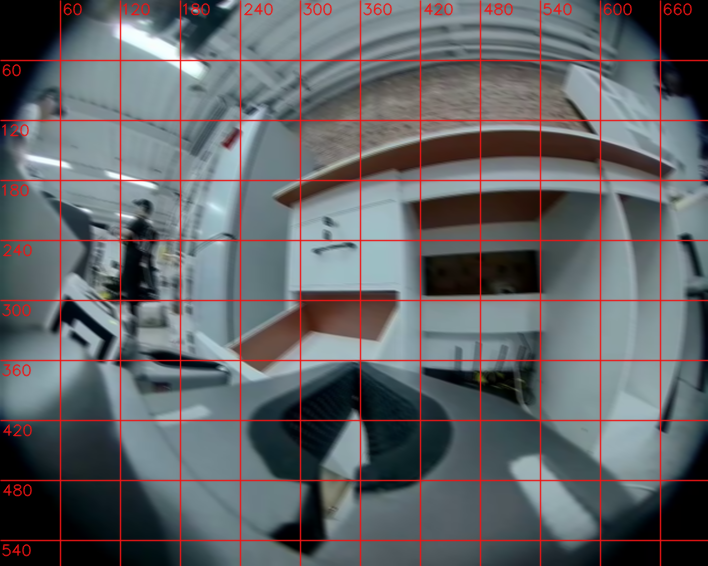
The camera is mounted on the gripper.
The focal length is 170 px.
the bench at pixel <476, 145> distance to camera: 0.225 meters
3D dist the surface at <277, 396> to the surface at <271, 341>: 0.370 meters
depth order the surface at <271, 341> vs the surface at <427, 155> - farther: the surface at <271, 341>
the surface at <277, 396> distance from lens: 0.059 meters
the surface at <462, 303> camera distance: 0.595 meters
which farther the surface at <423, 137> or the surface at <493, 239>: the surface at <493, 239>
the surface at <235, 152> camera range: 0.659 meters
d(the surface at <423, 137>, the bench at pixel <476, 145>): 0.106 meters
